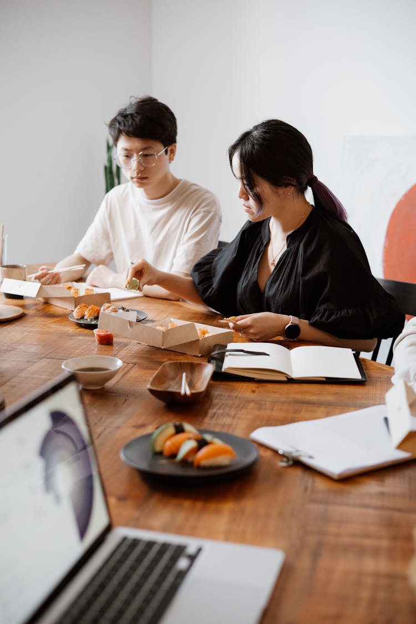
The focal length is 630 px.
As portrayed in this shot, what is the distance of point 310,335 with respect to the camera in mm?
2006

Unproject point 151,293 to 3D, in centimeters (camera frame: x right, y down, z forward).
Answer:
(-23, -8, 261)

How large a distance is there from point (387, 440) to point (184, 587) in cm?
60

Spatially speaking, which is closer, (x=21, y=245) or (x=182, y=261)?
(x=182, y=261)

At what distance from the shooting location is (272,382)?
159 centimetres

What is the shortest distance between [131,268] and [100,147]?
2703 mm

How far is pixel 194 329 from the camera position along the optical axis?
177 cm

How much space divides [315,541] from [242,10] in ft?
13.4

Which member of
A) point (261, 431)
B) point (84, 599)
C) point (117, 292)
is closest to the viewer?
point (84, 599)

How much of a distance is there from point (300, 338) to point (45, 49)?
330 centimetres

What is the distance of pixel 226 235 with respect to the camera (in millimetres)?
4551

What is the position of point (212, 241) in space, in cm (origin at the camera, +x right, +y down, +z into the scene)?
(2, -33, 299)

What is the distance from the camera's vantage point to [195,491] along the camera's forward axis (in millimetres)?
1024

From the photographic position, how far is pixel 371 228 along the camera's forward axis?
3.51 metres

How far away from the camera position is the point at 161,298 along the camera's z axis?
2604 millimetres

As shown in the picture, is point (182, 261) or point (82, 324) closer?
point (82, 324)

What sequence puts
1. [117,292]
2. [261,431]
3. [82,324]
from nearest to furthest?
[261,431] → [82,324] → [117,292]

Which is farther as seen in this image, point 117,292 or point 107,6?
point 107,6

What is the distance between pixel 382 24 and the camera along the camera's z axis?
3.43 meters

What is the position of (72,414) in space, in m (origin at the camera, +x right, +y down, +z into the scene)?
(-0.18, 0.14, 0.86)

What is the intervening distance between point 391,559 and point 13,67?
4.18m

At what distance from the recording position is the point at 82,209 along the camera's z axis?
4.77m

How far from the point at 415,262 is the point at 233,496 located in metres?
2.61
